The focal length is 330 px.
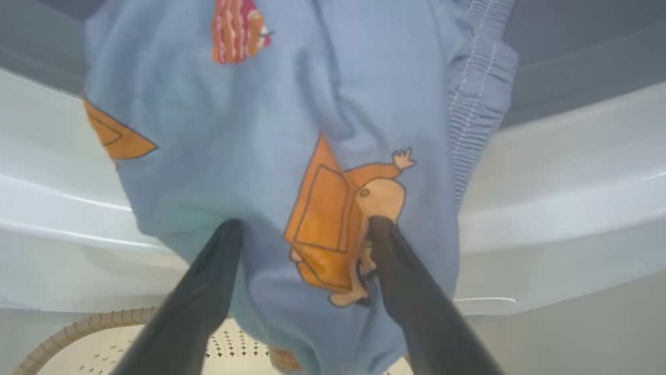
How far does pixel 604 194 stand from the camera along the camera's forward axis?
149 mm

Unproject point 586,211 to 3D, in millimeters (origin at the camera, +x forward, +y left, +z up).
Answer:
(155, -116, -11)

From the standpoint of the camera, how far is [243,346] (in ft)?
1.009

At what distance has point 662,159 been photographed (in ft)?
0.443

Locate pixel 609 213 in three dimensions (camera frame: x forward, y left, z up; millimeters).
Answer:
(153, -126, -12)

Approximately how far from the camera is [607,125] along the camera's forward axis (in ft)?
0.398

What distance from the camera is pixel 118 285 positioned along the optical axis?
19.2 centimetres

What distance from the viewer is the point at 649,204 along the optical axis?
5.76 inches

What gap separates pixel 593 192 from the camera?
0.150 meters

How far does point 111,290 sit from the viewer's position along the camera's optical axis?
0.200m

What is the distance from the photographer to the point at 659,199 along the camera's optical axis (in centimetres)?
14.4
